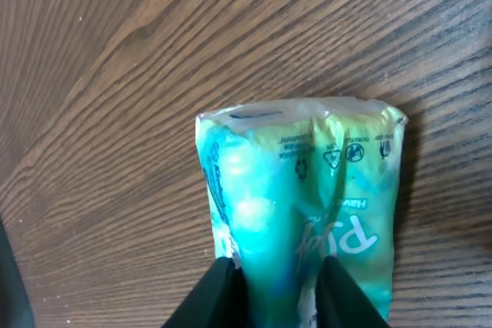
lateral and vertical end effector move to the green packet (m; count right and up as positive): [+0.008, +0.035]
